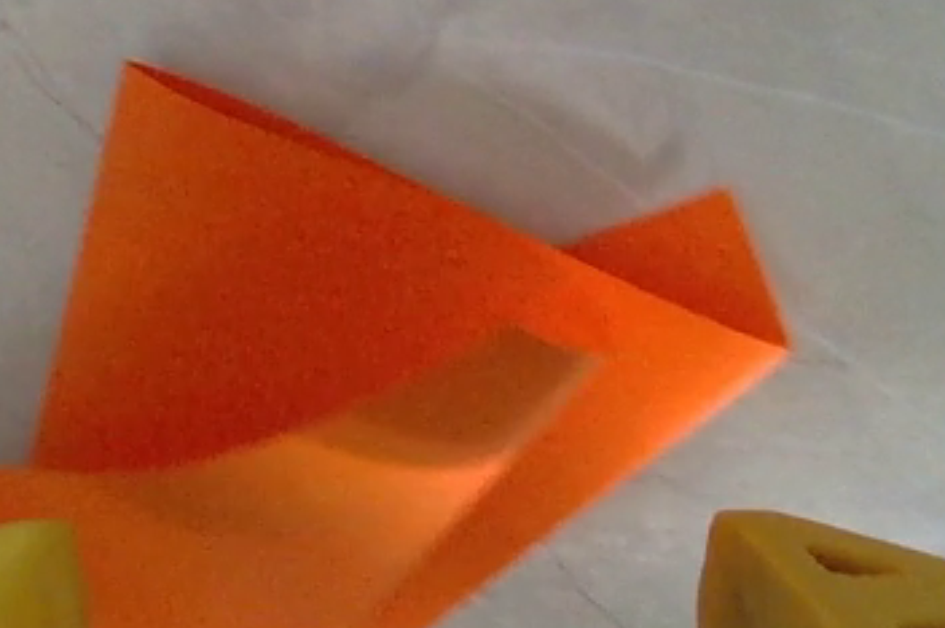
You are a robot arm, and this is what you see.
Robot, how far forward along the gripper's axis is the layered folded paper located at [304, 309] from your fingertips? 0.038 m
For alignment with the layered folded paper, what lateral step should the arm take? left 0.010 m
